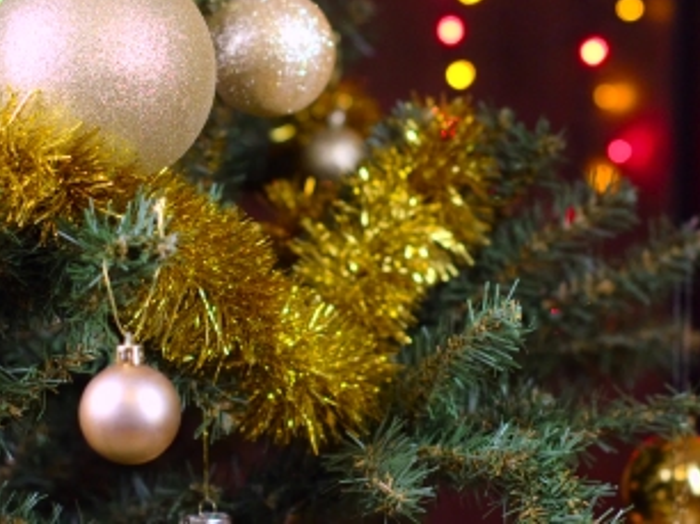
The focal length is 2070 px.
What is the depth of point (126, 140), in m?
0.872
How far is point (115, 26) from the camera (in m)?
0.860
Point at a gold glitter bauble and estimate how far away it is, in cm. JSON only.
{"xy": [106, 53], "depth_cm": 85.9}
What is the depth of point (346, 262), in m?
1.040
